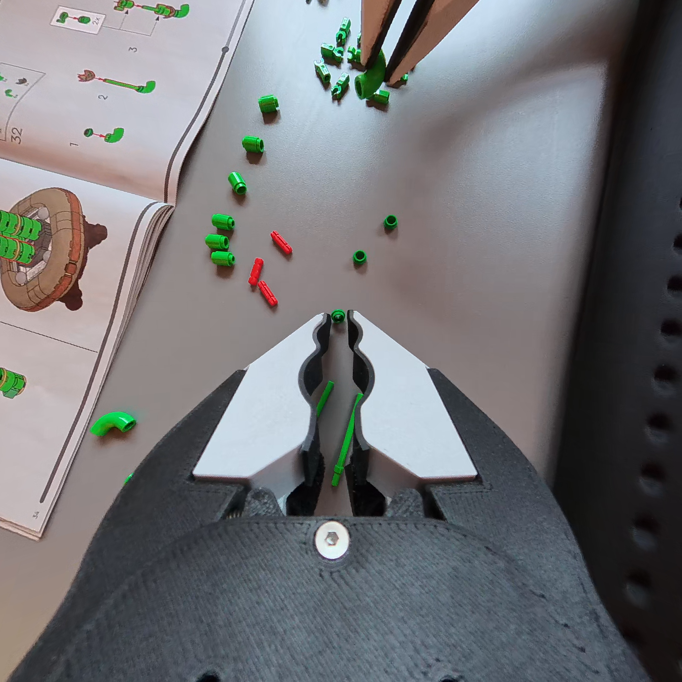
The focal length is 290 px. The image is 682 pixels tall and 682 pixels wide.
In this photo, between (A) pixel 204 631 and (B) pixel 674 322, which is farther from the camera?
(B) pixel 674 322

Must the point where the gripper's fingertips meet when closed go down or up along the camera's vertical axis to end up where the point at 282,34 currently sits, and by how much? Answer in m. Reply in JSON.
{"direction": "up", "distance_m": 0.186}

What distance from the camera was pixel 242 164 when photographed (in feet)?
0.576

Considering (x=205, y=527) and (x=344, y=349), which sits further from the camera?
(x=344, y=349)

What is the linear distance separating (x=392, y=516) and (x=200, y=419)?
0.055 m

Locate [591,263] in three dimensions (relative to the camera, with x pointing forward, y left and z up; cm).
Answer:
(15.8, -13.9, 4.3)

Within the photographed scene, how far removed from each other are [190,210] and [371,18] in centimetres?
12.9

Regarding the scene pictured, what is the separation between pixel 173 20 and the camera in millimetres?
192

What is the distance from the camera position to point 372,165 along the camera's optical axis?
0.172 m

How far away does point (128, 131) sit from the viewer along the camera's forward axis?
6.89 inches

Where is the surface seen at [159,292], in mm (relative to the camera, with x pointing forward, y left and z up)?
(167, 106, 28)

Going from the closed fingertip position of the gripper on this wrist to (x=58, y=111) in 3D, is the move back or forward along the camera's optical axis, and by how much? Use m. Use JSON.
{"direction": "forward", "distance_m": 0.025}

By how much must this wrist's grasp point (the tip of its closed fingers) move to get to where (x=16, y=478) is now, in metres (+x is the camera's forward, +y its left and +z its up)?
(0.001, 0.173, -0.088)

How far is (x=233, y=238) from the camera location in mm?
169

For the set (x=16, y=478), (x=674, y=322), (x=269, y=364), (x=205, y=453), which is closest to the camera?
(x=205, y=453)

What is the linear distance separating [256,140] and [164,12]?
127 mm

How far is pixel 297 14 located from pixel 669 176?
0.238m

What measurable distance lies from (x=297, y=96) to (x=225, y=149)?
0.189ft

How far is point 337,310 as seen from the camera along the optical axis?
0.519ft

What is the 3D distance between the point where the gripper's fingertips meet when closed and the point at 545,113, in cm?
17.5

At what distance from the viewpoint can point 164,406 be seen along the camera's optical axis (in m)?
0.157

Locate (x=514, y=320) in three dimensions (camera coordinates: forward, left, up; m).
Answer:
(0.156, -0.095, 0.011)

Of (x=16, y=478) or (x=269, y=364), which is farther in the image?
(x=16, y=478)

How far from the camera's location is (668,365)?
0.423 feet

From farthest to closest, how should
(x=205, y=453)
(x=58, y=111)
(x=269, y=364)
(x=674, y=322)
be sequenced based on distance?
(x=58, y=111), (x=674, y=322), (x=269, y=364), (x=205, y=453)

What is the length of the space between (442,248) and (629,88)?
0.140 metres

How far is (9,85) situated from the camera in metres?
0.181
